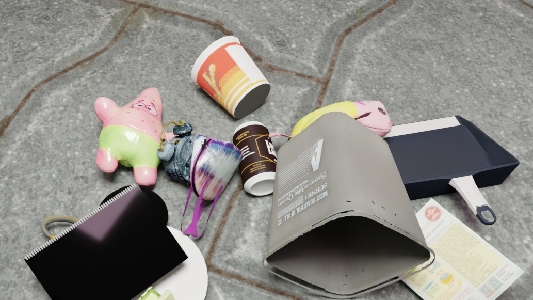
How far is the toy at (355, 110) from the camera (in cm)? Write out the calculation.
Opposite edges: (270, 134), (389, 131)
True size ≈ 22.2 cm
Size in the image = √((389 - 270)² + (134 - 131)²) = 119 px
Focal length ≈ 470 px
Distance = focal length × true size / size in the image = 470 × 22.2 / 119 = 87.7 cm
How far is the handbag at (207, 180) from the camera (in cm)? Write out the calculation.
Opposite edges: (220, 140), (196, 238)
True size ≈ 17.4 cm
Size in the image = √((220 - 196)² + (238 - 140)²) = 101 px
Distance = focal length × true size / size in the image = 470 × 17.4 / 101 = 81.0 cm
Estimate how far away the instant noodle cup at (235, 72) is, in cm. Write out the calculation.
Opposite edges: (206, 47), (252, 112)
True size ≈ 16.0 cm
Size in the image = √((252 - 206)² + (112 - 47)²) = 80 px
Distance = focal length × true size / size in the image = 470 × 16.0 / 80 = 94.0 cm
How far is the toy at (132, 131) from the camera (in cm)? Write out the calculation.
Opposite edges: (145, 88), (145, 186)
True size ≈ 18.6 cm
Size in the image = 186 - 88 = 98 px
Distance = focal length × true size / size in the image = 470 × 18.6 / 98 = 89.2 cm
